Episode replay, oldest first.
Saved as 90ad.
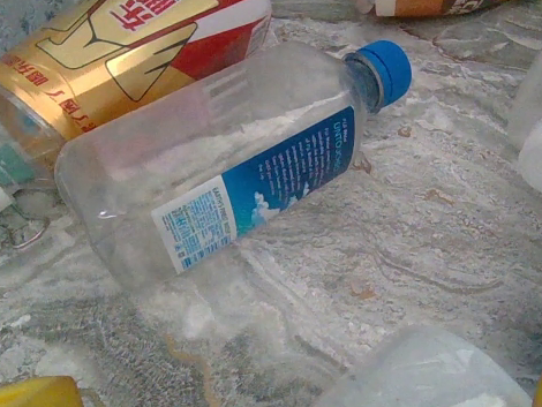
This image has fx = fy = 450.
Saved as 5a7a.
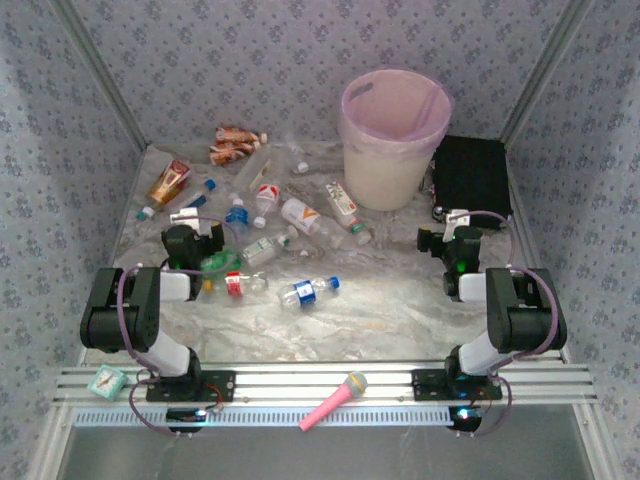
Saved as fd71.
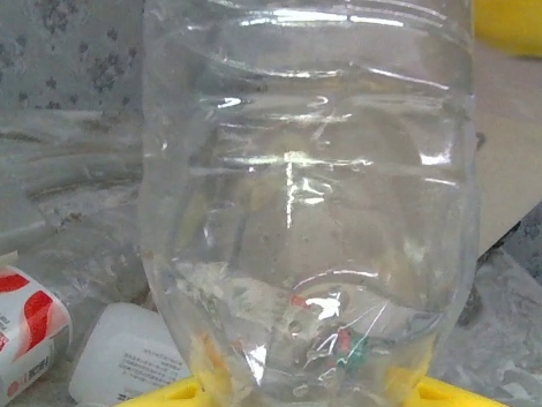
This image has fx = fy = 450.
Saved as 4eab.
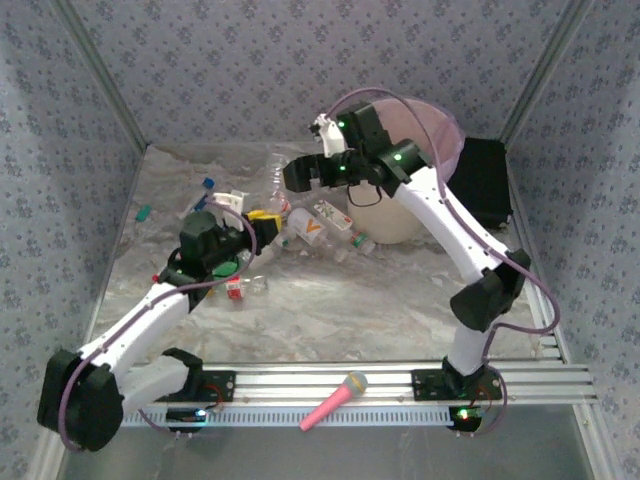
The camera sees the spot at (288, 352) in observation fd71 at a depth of 6 centimeters.
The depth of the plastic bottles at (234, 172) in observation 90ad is 17 centimeters.
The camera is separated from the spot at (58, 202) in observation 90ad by 23 centimeters.
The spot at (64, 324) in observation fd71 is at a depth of 27 centimeters.
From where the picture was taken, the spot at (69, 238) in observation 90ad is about 21 centimeters away.
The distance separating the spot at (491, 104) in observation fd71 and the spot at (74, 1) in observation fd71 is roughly 43 centimeters.
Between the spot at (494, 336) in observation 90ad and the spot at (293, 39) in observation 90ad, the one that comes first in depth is the spot at (494, 336) in observation 90ad.
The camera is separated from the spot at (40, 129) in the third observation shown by 48 centimeters.
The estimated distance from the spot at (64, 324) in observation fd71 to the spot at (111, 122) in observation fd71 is 31 centimeters.
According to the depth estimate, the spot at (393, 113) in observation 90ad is 25 centimeters from the camera.
